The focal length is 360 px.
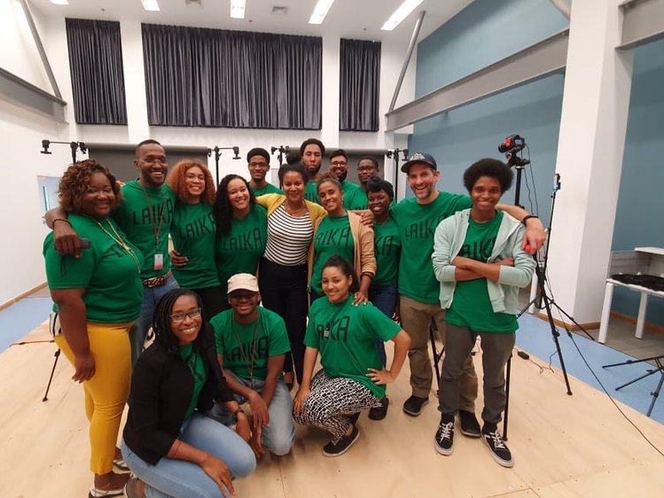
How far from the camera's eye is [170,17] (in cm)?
579

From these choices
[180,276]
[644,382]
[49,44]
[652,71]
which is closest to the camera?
[180,276]

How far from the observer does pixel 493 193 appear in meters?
1.66

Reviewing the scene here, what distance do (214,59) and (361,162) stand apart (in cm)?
498

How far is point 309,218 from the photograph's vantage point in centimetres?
211

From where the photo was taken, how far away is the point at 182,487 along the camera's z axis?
4.06ft

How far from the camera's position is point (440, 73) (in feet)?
22.2

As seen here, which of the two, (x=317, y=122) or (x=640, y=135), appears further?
(x=317, y=122)

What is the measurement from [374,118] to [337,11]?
6.72 ft

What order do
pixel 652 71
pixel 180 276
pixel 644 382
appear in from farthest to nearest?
1. pixel 652 71
2. pixel 644 382
3. pixel 180 276

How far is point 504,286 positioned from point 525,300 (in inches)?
130

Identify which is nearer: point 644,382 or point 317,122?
point 644,382

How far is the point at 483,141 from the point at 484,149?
0.13m

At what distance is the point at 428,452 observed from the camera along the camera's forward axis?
1.89m

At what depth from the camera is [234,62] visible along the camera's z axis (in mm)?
6441

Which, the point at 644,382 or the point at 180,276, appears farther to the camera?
the point at 644,382

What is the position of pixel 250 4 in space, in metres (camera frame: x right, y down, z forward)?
(-1.29, -3.80, 5.55)

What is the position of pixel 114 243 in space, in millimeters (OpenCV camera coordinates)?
(-859, -23, 1356)

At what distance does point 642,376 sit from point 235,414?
9.35 ft

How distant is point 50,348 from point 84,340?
2315 millimetres

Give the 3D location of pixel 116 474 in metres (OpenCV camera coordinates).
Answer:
(-0.94, 0.98, 1.50)

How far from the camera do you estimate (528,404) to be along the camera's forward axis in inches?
93.8

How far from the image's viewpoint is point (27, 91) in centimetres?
456
